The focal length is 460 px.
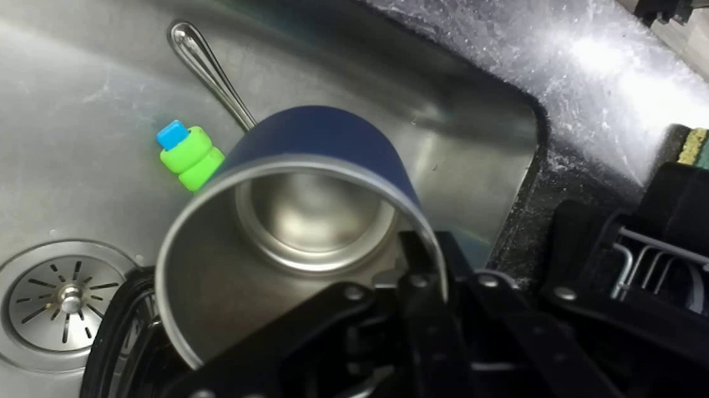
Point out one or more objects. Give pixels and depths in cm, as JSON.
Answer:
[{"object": "spoon", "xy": [207, 67], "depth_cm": 33.4}]

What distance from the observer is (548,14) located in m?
0.297

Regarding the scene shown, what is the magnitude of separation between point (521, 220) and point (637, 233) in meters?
0.075

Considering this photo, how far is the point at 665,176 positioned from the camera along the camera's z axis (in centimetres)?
33.1

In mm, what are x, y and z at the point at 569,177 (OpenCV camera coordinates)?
(165, -16, 361)

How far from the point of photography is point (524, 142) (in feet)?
1.160

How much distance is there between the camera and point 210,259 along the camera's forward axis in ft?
0.584

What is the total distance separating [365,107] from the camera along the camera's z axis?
0.406m

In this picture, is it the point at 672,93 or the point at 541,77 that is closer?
the point at 541,77

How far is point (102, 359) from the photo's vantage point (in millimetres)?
330

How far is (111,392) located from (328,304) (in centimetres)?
30.8

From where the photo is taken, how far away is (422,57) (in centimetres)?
32.1

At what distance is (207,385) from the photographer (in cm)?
8.6

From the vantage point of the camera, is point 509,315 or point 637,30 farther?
point 637,30

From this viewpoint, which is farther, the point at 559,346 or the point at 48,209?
the point at 48,209

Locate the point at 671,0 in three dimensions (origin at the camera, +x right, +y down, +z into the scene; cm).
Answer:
(27.8, -17.5, 41.7)

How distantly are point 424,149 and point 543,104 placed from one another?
5.35 inches

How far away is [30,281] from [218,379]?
31.9 centimetres
